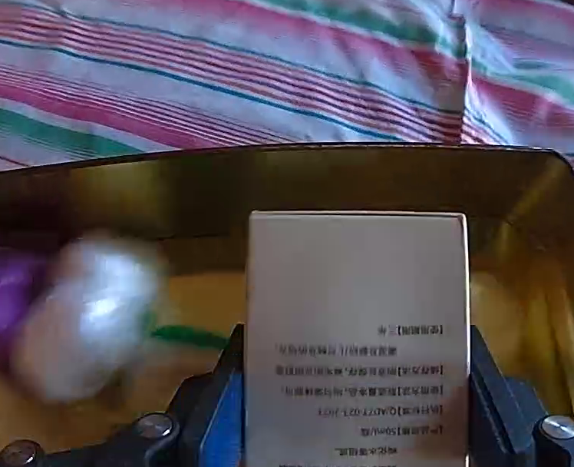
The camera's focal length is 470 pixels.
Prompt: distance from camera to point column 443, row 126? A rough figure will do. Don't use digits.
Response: Twenty-two centimetres

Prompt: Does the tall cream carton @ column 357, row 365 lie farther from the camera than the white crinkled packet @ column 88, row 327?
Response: No

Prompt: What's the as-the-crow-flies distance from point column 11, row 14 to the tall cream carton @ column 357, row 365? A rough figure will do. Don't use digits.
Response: Twenty-nine centimetres

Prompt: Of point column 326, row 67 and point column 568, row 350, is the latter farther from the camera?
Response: No

